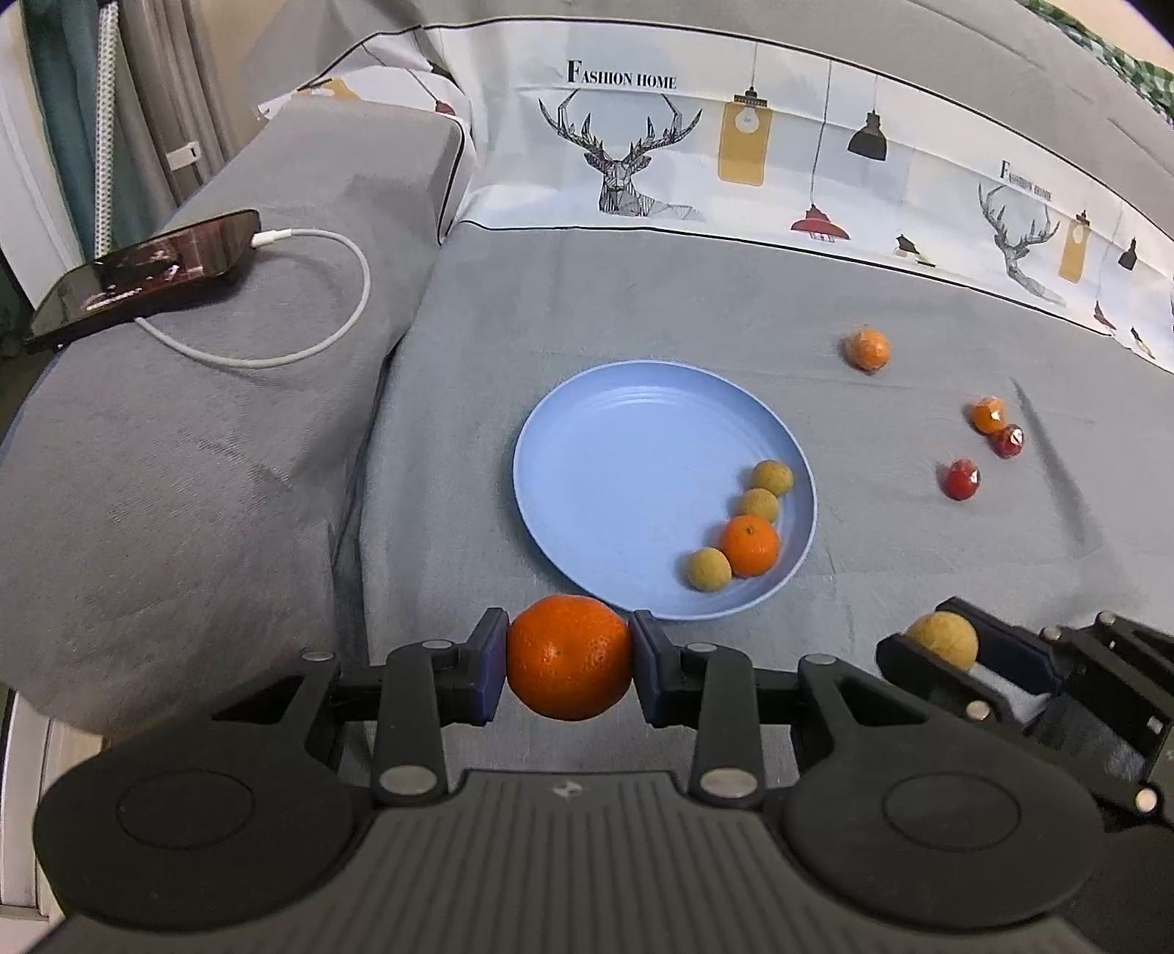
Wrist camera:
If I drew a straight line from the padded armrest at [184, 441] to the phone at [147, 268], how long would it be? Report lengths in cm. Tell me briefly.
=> Just about 12.5 centimeters.
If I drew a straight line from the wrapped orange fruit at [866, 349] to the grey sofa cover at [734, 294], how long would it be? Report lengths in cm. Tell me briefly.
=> Just about 13.9 centimeters.
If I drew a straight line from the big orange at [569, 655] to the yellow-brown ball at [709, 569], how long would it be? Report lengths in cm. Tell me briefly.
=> Just about 20.0 centimeters.
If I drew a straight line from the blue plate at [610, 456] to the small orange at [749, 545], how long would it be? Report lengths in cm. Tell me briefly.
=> Just about 11.2 centimeters.
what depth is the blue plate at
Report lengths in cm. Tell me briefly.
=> 36.6 centimeters, roughly.
